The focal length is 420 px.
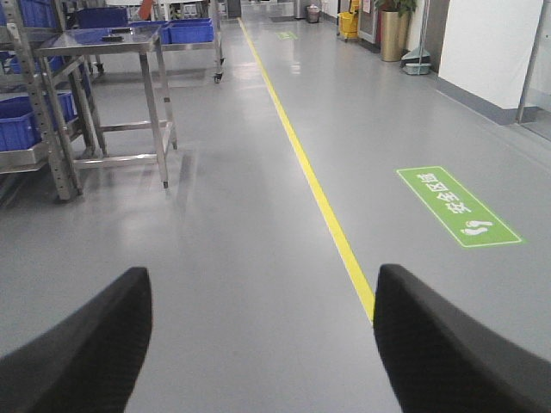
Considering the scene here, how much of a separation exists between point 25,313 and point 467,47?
3.386 meters

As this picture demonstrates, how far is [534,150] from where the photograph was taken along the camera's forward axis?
260.0cm

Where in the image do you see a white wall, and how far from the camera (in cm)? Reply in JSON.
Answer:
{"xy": [482, 47], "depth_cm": 315.9}

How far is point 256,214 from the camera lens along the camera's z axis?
2.065 m

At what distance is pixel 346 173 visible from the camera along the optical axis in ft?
7.938

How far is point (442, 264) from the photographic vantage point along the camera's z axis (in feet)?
5.550

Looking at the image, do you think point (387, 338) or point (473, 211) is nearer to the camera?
point (387, 338)

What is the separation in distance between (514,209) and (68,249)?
2.045m

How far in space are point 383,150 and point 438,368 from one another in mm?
2706

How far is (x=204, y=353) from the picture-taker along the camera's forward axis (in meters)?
1.351

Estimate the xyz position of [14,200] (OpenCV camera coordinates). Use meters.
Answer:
(-1.358, 0.060, 2.288)

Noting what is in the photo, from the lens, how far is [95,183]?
2.432 meters

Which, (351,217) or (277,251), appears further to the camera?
(351,217)

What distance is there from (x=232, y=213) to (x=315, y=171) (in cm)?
61.6

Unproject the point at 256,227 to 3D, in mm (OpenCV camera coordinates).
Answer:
(-51, 180, 1964)

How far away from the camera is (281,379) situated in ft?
4.134

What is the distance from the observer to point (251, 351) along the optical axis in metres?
1.351
